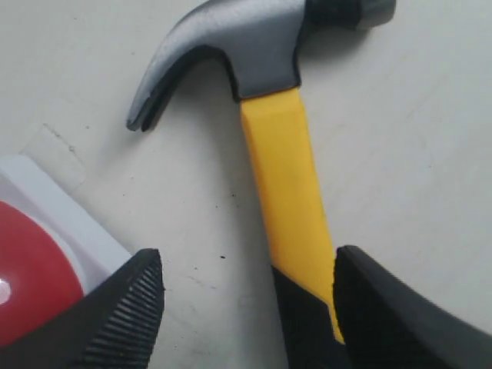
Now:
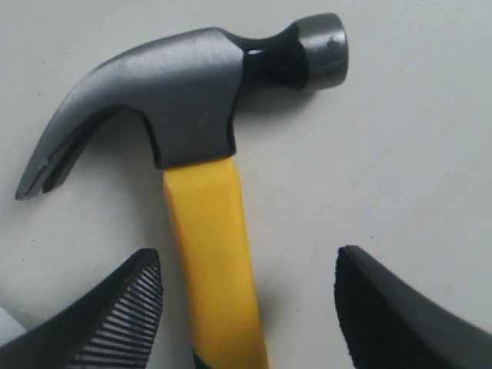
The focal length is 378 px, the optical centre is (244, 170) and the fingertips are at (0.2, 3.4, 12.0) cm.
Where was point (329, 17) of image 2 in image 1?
out of view
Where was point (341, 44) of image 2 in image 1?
out of view
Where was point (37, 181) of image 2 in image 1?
[142, 111]
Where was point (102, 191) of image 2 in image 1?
[188, 133]
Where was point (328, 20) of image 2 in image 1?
out of view
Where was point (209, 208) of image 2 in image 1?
[280, 132]
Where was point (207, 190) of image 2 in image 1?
[278, 117]
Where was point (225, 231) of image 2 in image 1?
[295, 153]
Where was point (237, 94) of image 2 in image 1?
[301, 29]
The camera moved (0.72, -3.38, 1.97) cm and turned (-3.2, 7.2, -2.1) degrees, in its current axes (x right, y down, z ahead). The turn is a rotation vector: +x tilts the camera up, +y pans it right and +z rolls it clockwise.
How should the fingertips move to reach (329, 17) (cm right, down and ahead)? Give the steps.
In image 1: out of view, so can't triangulate
Depth by eye ≈ 11.5 cm
Right of the camera = (x - centre x) × depth / focal length = (329 - 244) × 11.5 / 378 = 2.6 cm
Down from the camera = (y - centre y) × depth / focal length = (17 - 170) × 11.5 / 378 = -4.7 cm
From the fingertips = (right, down, depth) - fingertips = (2.6, -4.7, 11.5) - (0.2, 3.4, 12.0) = (2.4, -8.1, -0.5) cm
Is that point where the fingertips would close? no
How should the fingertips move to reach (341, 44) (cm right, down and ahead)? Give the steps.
In image 1: out of view, so can't triangulate
Depth by eye ≈ 11.2 cm
Right of the camera = (x - centre x) × depth / focal length = (341 - 244) × 11.2 / 378 = 2.9 cm
Down from the camera = (y - centre y) × depth / focal length = (44 - 170) × 11.2 / 378 = -3.7 cm
From the fingertips = (right, down, depth) - fingertips = (2.9, -3.7, 11.2) - (0.2, 3.4, 12.0) = (2.7, -7.1, -0.8) cm
Is that point where the fingertips would close? no
